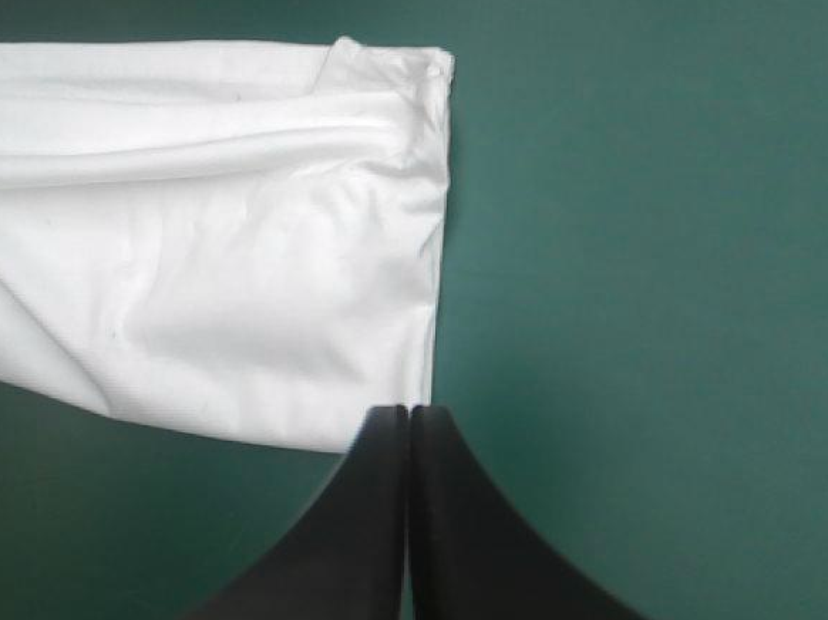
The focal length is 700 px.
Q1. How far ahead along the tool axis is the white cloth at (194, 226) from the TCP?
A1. 23.6 cm

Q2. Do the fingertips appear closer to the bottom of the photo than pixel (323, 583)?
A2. no

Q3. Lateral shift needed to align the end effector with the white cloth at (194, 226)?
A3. 10.5 cm left

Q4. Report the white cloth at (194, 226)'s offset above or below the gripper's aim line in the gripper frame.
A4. 3.1 cm down

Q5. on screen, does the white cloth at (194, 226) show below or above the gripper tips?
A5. above

